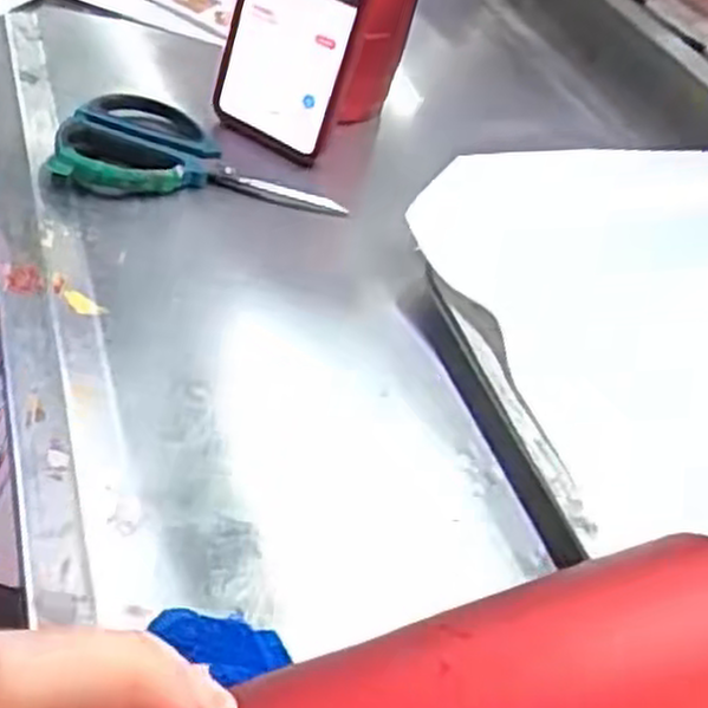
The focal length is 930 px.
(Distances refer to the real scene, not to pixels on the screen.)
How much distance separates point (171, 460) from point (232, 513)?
3.3 centimetres

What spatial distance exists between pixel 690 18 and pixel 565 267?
36.8 cm

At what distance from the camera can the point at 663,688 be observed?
0.687ft

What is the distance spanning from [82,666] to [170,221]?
337 millimetres

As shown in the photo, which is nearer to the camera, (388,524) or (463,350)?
(388,524)

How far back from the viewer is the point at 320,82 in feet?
1.723

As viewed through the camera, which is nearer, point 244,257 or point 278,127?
point 244,257

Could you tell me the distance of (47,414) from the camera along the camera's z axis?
37.6 cm

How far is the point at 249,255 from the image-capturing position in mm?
478

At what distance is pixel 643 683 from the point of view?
209mm

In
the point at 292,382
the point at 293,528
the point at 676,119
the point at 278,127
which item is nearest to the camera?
the point at 293,528

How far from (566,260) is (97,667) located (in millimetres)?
400

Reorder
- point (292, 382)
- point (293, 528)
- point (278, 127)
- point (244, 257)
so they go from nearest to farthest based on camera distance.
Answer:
point (293, 528), point (292, 382), point (244, 257), point (278, 127)

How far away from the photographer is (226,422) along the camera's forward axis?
0.395 meters

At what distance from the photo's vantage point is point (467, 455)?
1.354ft

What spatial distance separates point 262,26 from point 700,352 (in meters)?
0.309

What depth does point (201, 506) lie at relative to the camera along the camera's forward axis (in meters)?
0.366

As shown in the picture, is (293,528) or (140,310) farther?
(140,310)

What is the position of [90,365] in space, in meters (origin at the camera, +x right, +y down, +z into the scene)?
(-0.118, 0.005, 0.406)

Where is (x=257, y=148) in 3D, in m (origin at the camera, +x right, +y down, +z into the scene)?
(-0.059, -0.125, 0.554)

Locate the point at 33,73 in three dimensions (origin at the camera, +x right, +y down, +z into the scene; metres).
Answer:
(-0.203, -0.177, 0.558)

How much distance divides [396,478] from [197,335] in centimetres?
11.3

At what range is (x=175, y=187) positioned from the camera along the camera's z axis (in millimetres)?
503
